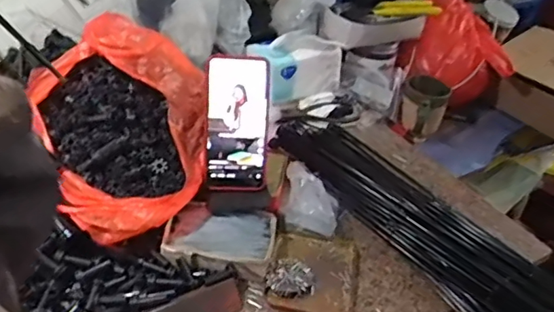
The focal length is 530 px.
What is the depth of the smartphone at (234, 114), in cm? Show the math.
Edges: (238, 56), (238, 190)
Actual size across the view ≈ 16.6 cm
Size in the image = 190 - 56 = 134 px
Distance from the camera = focal length · actual size / size in the image = 530 · 16.6 / 134 = 65.7 cm
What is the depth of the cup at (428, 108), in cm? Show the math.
Edges: (422, 75), (422, 141)
Actual size across the view ≈ 12.2 cm
Size in the image = 141 - 75 = 66 px
Distance from the camera = focal length · actual size / size in the image = 530 · 12.2 / 66 = 98.0 cm
